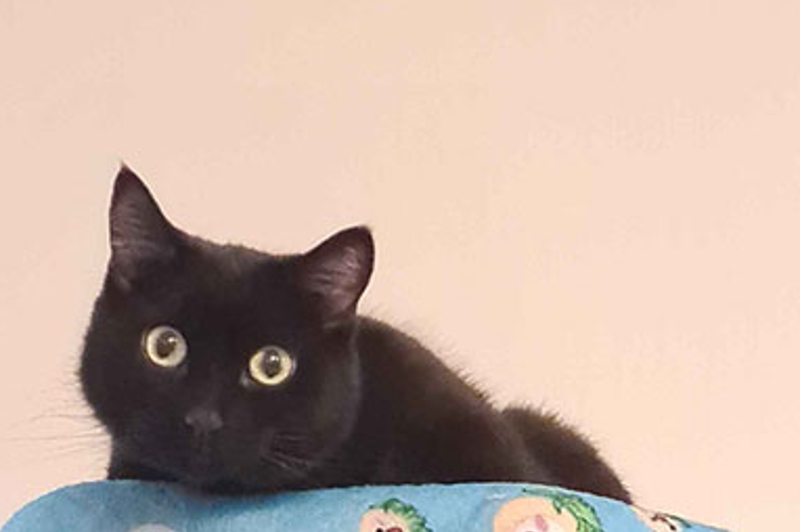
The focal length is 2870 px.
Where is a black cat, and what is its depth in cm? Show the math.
Pixel: (290, 373)
Opposite edges: (97, 311), (629, 499)
Span in pixels = √((629 − 97)² + (499 − 311)²) = 564 px
True span ≈ 27.0 cm
Distance from the camera = focal length × true span ÷ span in pixels = 2870 × 27.0 ÷ 564 = 137.4 cm
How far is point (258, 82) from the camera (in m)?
1.896
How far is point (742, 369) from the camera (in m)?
1.849
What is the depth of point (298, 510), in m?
1.295
